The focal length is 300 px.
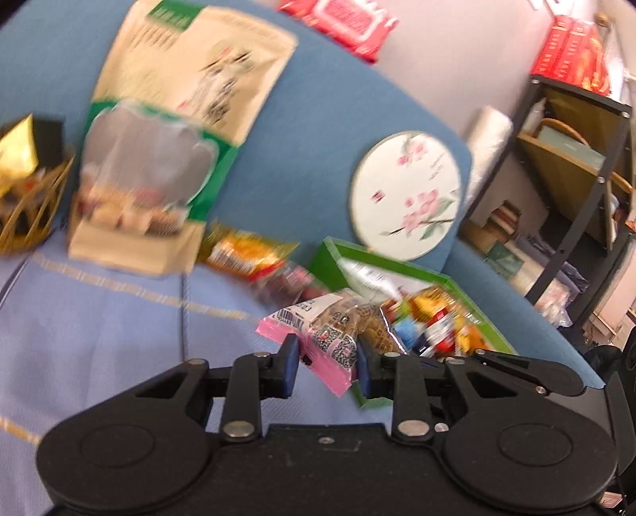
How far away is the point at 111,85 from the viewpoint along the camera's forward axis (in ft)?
0.592

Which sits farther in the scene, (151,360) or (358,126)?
(358,126)

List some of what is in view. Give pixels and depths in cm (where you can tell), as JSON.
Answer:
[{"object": "round floral fan", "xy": [406, 195], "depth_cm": 42.2}, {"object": "metal shelf", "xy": [576, 159]}, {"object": "big beige-green snack bag", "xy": [159, 139], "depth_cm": 21.4}, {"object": "pink-edged clear snack packet", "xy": [330, 337]}, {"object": "green box", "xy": [437, 278]}]

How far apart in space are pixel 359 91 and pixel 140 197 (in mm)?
318

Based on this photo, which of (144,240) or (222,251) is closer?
(144,240)

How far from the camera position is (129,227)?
0.723 feet

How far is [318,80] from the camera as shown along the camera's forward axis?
32.8 centimetres

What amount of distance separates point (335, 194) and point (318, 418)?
282mm

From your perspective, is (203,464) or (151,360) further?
(151,360)

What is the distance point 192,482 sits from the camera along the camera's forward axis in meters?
0.041

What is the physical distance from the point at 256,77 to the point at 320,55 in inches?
5.04

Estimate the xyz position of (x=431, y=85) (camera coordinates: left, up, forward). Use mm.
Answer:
(-209, 368, 473)

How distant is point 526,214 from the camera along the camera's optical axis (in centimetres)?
82.4

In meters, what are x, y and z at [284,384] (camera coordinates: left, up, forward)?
(0.014, -0.038, 0.094)

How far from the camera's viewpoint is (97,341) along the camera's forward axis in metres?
0.162

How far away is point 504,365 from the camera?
16.0 centimetres

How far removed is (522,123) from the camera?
0.554 m

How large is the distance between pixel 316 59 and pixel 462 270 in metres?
0.445
